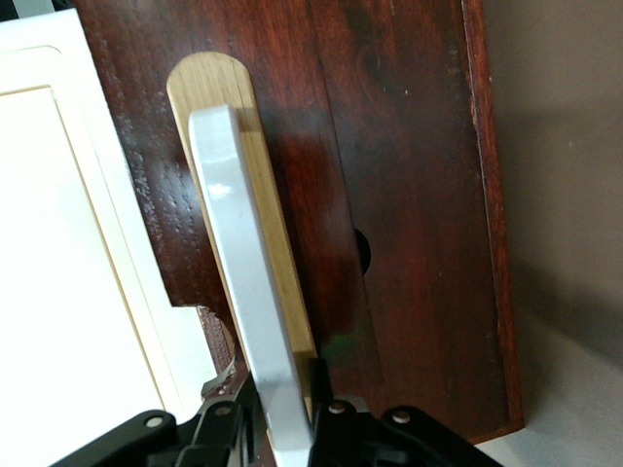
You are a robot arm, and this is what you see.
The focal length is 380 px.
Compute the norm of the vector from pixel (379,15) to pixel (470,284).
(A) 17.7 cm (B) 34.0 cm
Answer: (A)
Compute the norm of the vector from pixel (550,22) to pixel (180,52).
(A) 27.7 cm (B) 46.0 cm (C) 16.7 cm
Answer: (C)
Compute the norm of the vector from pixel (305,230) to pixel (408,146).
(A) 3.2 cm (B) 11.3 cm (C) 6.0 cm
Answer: (B)
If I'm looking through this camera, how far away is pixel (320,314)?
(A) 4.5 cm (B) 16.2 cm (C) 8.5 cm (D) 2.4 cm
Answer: (B)
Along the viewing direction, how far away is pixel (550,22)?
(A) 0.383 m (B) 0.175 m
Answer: (B)
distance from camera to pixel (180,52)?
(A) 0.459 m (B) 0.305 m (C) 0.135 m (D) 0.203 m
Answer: (C)
